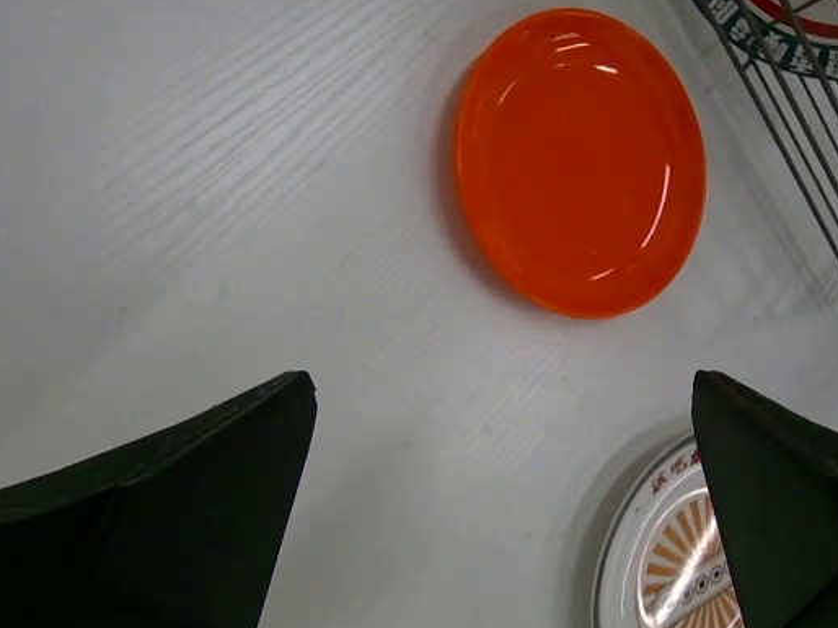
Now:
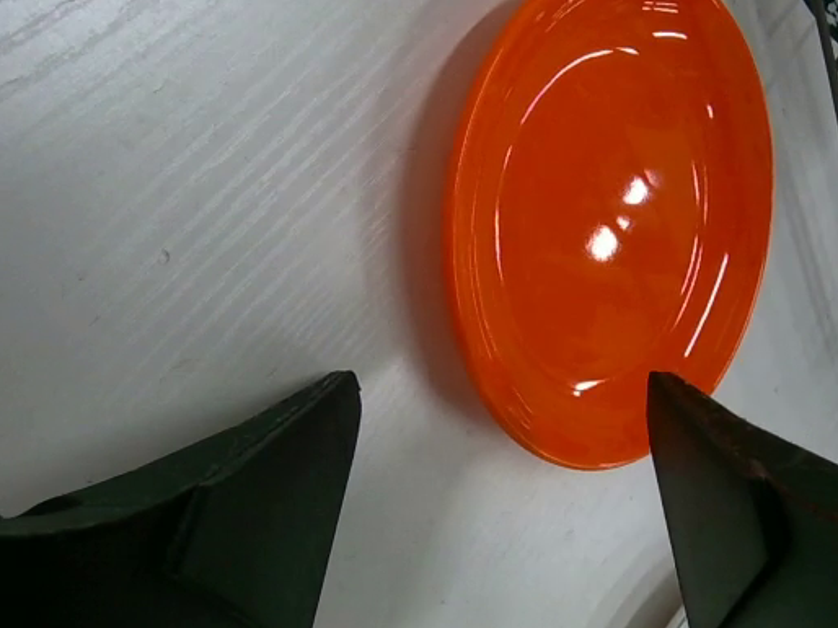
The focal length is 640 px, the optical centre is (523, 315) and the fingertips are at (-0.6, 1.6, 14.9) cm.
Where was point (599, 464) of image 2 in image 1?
[594, 313]
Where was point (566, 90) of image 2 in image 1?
[530, 97]
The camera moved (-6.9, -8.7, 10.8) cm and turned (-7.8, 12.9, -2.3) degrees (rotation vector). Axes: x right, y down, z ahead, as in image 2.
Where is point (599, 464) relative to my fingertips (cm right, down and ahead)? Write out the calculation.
Same point in image 1: (594, 313)
Lens distortion: small
Corrected for the turn = (594, 313) rotated by (7.8, -12.9, 2.3) degrees = (451, 225)
Shift in y = 225 − 464 = -239 px
Pixels from centre = 225 − 315 = -90 px
Depth = (focal length × move down − pixels from centre × move ahead) ÷ shift = (640 × (-8.7) − (-90) × 10.8) ÷ (-239) = (-5568 − (-972)) ÷ (-239) = -4596 ÷ (-239) = 19.2 cm
Right of the camera = (x − centre x) × depth ÷ focal length = (599 − 523) × 19.2 ÷ 640 = 2.3 cm
Down from the camera = (y − centre y) × depth ÷ focal length = (464 − 315) × 19.2 ÷ 640 = 4.5 cm
From the fingertips = (right, down, depth) − fingertips = (2.3, 4.5, 19.2) − (-0.6, 1.6, 14.9) = (2.9, 2.9, 4.3) cm
Would closing now pinch that exact spot? no
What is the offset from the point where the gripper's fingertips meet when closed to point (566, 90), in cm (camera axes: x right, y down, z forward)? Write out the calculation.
Same point in image 1: (530, 97)
Lens distortion: small
Corrected for the turn = (530, 97) rotated by (7.8, -12.9, 2.3) degrees = (391, -15)
Shift in x = 391 − 566 = -175 px
Pixels from centre = 391 − 523 = -132 px
Depth = (focal length × move right − pixels from centre × move ahead) ÷ shift = (640 × (-6.9) − (-132) × 10.8) ÷ (-175) = (-4416 − (-1425.6)) ÷ (-175) = -2990.4 ÷ (-175) = 17.1 cm
Right of the camera = (x − centre x) × depth ÷ focal length = (566 − 523) × 17.1 ÷ 640 = 1.1 cm
Down from the camera = (y − centre y) × depth ÷ focal length = (90 − 315) × 17.1 ÷ 640 = -6.0 cm
From the fingertips = (right, down, depth) − fingertips = (1.1, -6.0, 17.1) − (-0.6, 1.6, 14.9) = (1.7, -7.6, 2.2) cm
Would closing now pinch that exact spot? no
